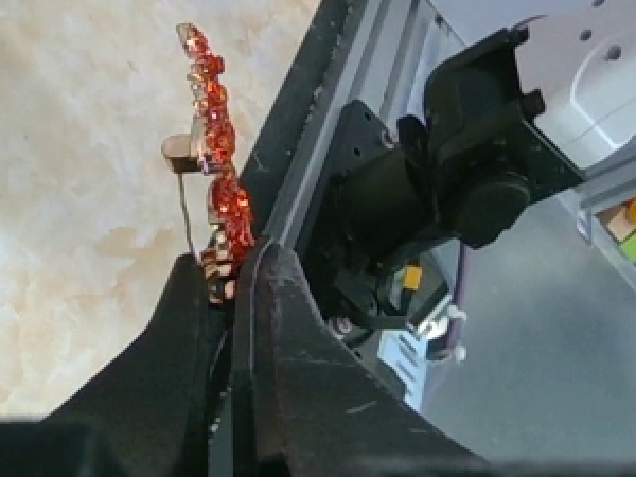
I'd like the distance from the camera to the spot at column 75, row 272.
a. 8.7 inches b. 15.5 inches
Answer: b. 15.5 inches
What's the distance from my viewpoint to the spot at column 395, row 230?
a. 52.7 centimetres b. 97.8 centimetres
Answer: a. 52.7 centimetres
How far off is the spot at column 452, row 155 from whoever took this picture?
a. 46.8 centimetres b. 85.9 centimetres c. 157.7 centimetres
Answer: a. 46.8 centimetres
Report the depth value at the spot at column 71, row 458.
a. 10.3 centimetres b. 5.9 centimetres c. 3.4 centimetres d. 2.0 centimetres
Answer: c. 3.4 centimetres
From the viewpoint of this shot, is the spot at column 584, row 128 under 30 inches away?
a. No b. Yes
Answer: b. Yes
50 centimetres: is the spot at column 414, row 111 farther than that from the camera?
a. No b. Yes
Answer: b. Yes
